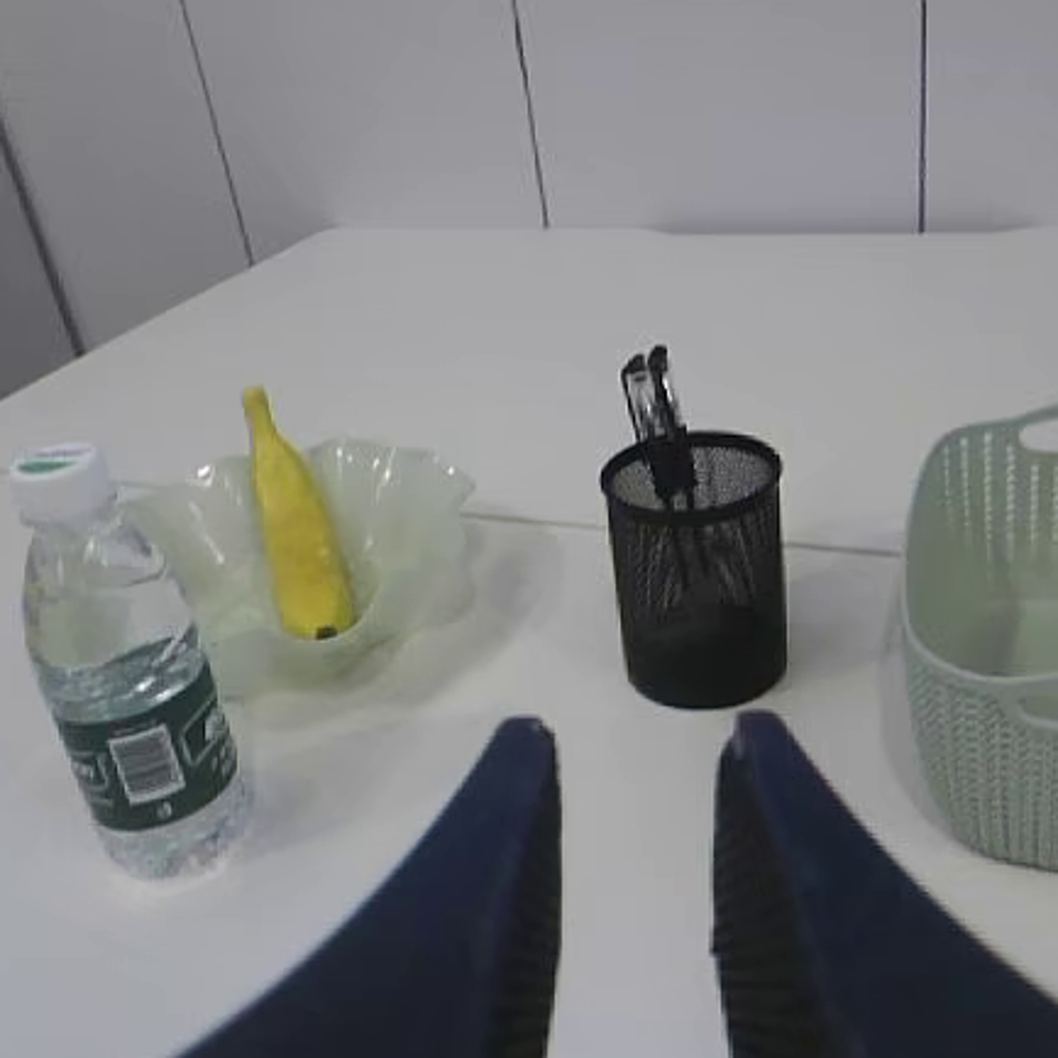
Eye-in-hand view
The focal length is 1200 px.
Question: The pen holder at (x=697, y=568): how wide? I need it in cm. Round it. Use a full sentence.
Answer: The span of the pen holder at (x=697, y=568) from edge to edge is 8 centimetres.

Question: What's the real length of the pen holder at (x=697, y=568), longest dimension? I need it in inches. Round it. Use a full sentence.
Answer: Physically, the pen holder at (x=697, y=568) is about 5 inches in length.

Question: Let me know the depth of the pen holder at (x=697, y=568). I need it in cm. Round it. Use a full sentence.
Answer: The pen holder at (x=697, y=568) lies at roughly 52 centimetres from the camera.

